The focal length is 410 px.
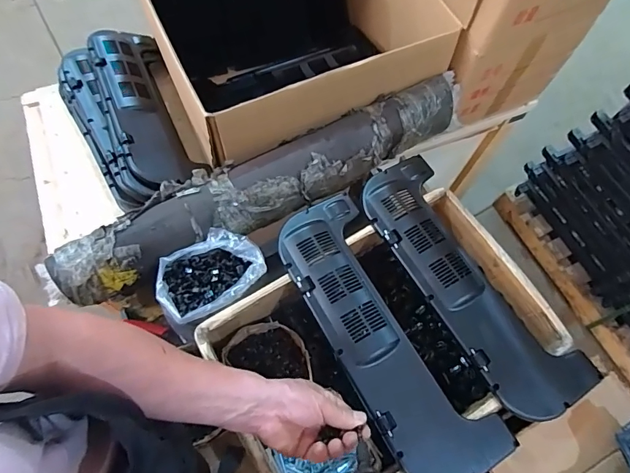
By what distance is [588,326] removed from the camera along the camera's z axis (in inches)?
59.95

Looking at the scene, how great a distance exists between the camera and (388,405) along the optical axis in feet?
1.972

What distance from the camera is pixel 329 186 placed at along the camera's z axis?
79.1 cm

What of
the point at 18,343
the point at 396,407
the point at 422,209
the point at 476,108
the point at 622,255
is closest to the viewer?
the point at 18,343

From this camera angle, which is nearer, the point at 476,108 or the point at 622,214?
the point at 476,108

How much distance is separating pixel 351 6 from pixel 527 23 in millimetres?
525

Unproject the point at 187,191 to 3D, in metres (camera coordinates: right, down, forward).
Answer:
(-0.227, -0.080, 0.733)

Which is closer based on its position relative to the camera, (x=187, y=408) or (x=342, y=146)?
(x=187, y=408)

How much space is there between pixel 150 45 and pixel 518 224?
1.452 metres

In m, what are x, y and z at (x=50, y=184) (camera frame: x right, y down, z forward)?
(-0.602, -0.118, 0.938)

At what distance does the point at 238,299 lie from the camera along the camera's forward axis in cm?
67.4

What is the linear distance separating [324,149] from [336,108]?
0.098 meters

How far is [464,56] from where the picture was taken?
33.22 inches

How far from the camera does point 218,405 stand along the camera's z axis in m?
0.477

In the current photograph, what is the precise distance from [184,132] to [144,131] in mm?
120

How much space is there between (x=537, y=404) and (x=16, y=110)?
213.6 cm

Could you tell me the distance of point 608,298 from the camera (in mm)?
1414

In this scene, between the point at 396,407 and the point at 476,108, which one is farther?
the point at 476,108

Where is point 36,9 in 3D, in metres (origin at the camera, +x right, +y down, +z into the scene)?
(-1.523, -1.241, 2.251)

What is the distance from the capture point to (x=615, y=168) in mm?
1249

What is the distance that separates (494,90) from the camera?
98.6 centimetres

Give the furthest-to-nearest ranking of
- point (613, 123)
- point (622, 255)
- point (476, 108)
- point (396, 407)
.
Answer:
1. point (622, 255)
2. point (613, 123)
3. point (476, 108)
4. point (396, 407)

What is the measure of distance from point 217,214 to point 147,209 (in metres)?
0.129
